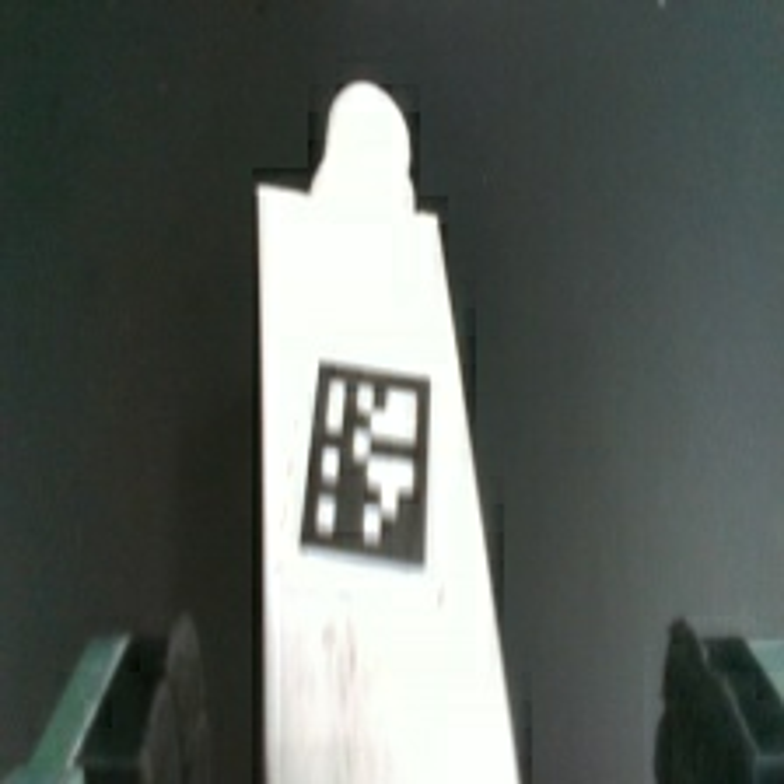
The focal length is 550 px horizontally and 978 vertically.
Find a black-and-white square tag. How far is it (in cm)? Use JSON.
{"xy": [365, 495], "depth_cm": 8.8}
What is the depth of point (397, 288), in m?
0.102
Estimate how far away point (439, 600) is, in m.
0.082
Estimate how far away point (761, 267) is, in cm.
15.1
